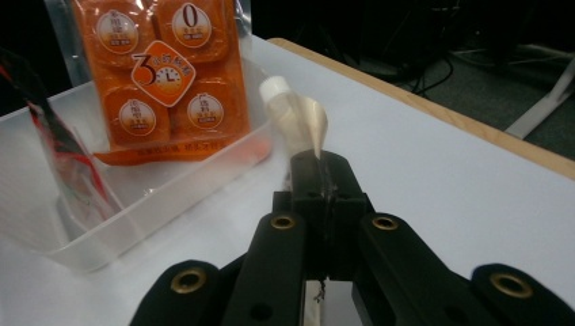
Input: Is the point at (x=427, y=50) in excess of 25 inches from the lens? Answer yes or no.
Output: Yes
Input: How far is the point at (x=42, y=264) from me, looking through this camera in inches? Digits only.
Output: 10.1
Input: what's the gap in depth from the point at (x=41, y=190) to the point at (x=307, y=25)
Use inches. Digits only.
Output: 45.6
Input: Judge whether the point at (x=529, y=198) lies more than 20 inches away from the camera. Answer yes or no.
Output: No
Input: Can you tell how far the point at (x=460, y=84) is from the camera in inches? Digits only.
Output: 58.4
Input: Length of the straight line joining the point at (x=529, y=198) and the point at (x=52, y=277) in inches? Digits only.
Output: 16.6
Input: I need to know if the point at (x=52, y=277) is closer than 20 inches to the camera. Answer yes or no.
Output: Yes
